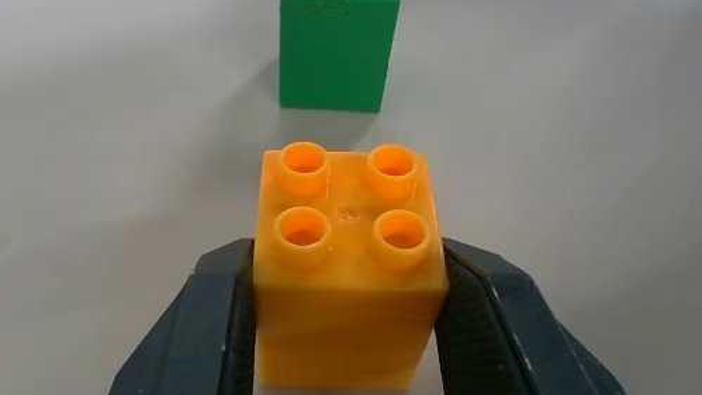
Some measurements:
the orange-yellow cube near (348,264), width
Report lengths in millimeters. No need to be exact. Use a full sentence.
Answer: The orange-yellow cube near (348,264) is roughly 30 millimetres across.
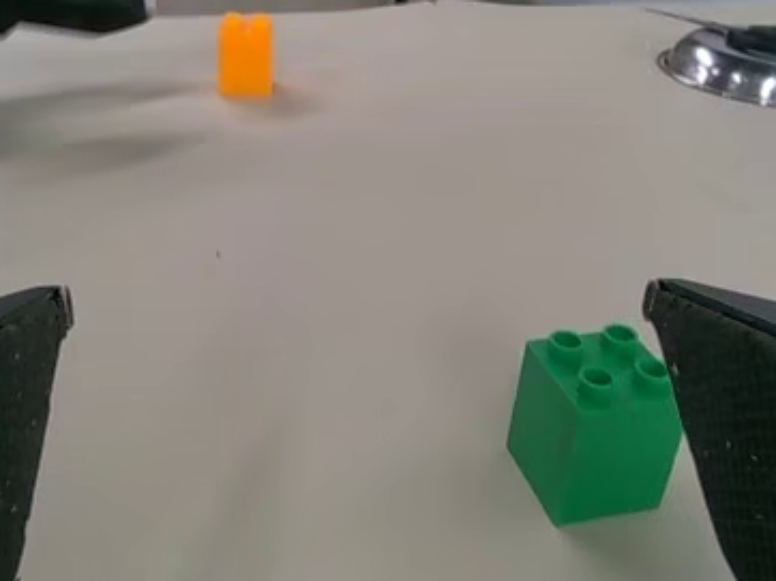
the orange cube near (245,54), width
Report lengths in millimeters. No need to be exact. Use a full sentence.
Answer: The orange cube near (245,54) is roughly 32 millimetres across.
